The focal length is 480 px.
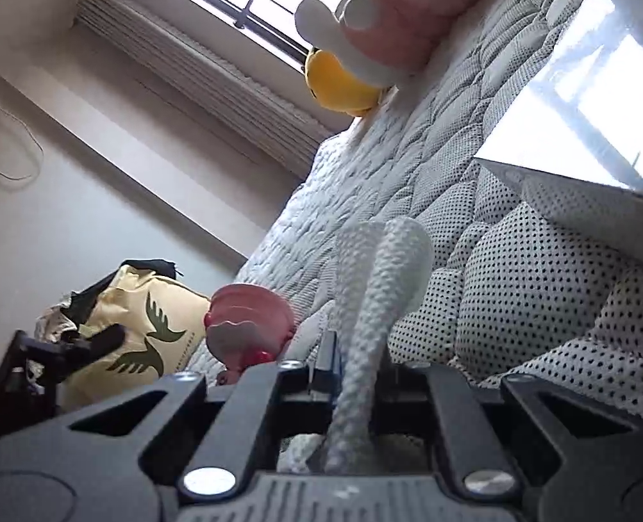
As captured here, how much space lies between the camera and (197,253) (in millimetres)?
2188

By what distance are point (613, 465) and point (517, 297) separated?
0.261 feet

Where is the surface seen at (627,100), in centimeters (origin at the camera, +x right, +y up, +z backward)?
(5.7, 3.0, -7.2)

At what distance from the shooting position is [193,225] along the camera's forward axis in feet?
7.136

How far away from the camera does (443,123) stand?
0.342 meters

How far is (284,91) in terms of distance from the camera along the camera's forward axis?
2404 millimetres

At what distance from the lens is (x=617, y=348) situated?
92 millimetres

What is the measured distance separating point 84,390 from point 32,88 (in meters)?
1.650

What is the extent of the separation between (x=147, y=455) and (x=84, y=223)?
2.163 metres

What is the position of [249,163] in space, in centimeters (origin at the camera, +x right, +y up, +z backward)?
(-41.0, 54.7, -264.2)

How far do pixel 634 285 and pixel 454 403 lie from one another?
55 millimetres

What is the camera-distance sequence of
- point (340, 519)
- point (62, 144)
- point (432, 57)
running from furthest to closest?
point (62, 144)
point (432, 57)
point (340, 519)

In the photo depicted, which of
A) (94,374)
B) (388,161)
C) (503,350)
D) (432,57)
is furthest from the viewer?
(94,374)

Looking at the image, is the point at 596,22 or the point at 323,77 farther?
the point at 323,77

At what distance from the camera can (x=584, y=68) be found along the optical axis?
9.4cm

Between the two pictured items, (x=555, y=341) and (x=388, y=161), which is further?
(x=388, y=161)

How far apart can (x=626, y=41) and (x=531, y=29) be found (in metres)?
0.239

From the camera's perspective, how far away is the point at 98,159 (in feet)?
6.895

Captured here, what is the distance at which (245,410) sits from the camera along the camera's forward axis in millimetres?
78

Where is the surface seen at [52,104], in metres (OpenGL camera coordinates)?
(-1.384, 0.770, -2.059)

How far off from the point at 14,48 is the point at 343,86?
2.251 m

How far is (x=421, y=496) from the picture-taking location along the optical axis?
0.054 metres

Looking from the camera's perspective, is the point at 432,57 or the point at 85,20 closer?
the point at 432,57
